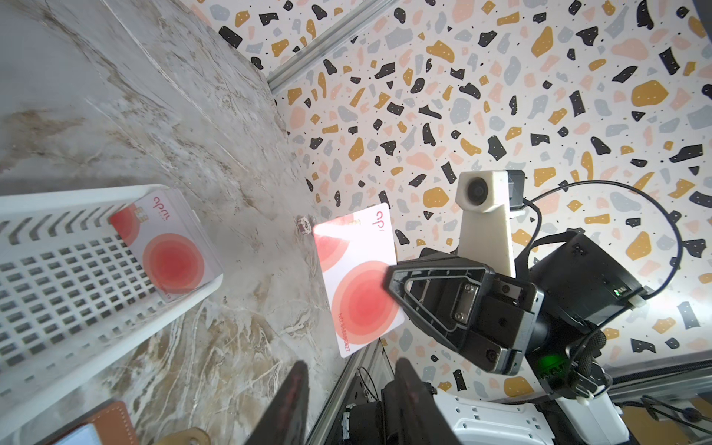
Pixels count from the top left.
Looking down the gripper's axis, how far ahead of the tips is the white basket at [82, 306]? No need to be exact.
around 8 cm
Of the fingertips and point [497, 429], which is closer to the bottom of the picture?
point [497, 429]
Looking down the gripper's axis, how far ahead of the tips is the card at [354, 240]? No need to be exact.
around 8 cm
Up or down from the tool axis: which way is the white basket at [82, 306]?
down
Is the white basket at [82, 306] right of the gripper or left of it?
left
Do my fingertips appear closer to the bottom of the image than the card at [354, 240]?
yes
